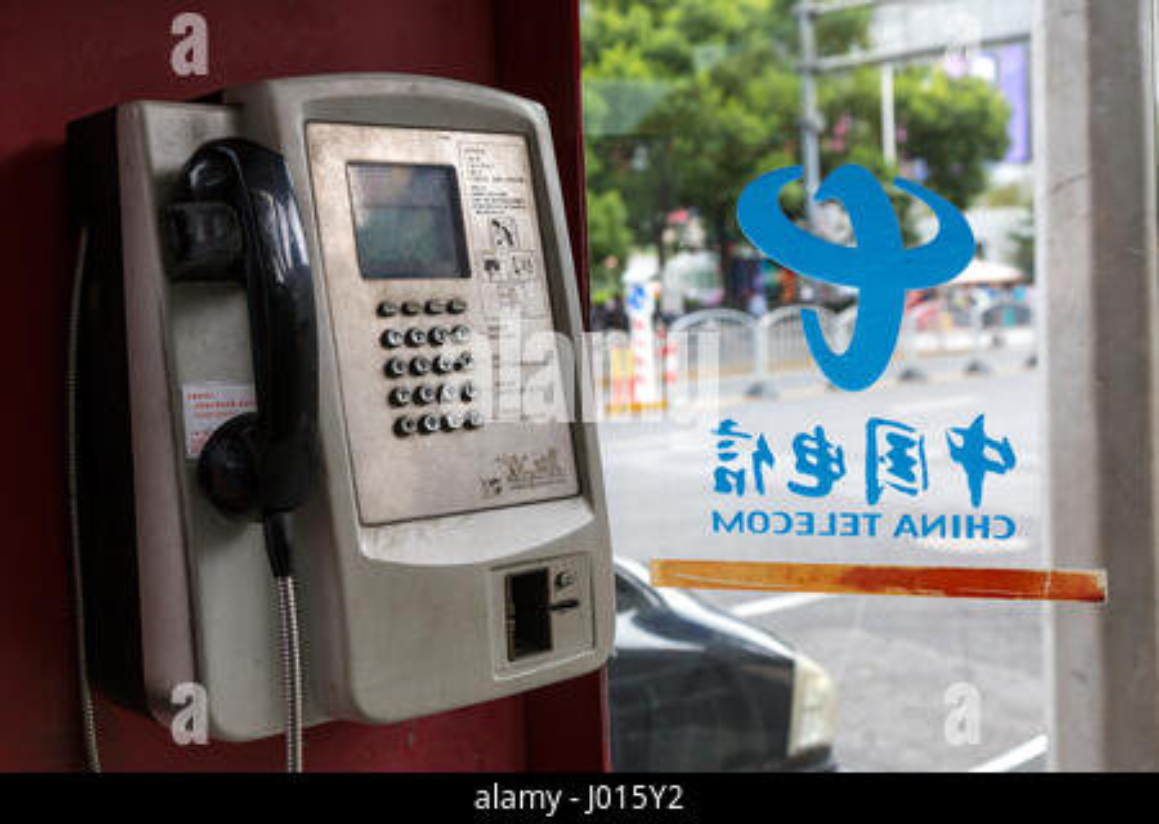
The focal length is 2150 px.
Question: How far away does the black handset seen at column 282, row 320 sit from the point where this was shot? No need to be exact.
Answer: 124 cm

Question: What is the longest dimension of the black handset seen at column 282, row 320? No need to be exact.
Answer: 23 cm

